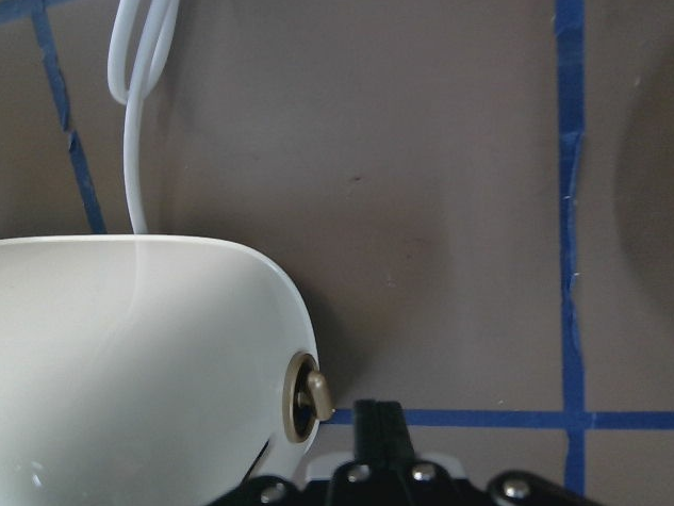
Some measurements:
By my estimate, point (250, 484) is 10.8 cm from the camera.
In terms of distance to the camera, between point (261, 361) and point (128, 232) the larger belongs to point (128, 232).
The range from the camera to point (480, 15) is 19.6 cm.
The range from the camera to point (587, 290) is 21.9 cm.
The camera sees point (212, 68) at a depth of 23.3 cm.
The z-distance from the camera to point (341, 321) is 25.6 cm.
The actual distance between point (341, 321) and point (212, 68) is close to 13.9 cm.
